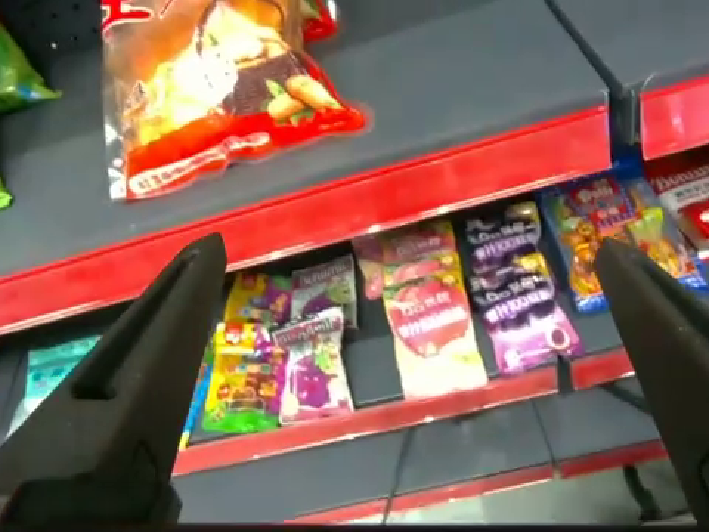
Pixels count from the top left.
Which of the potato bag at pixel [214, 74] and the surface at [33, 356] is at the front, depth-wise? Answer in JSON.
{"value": "potato bag at pixel [214, 74]"}
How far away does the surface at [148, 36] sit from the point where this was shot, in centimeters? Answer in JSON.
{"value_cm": 33.6}
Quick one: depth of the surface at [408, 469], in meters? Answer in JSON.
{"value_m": 0.946}
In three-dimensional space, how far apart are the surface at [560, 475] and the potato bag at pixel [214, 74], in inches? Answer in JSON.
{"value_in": 36.6}
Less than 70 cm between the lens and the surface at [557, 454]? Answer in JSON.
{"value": false}
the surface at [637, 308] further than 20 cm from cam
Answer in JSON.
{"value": false}
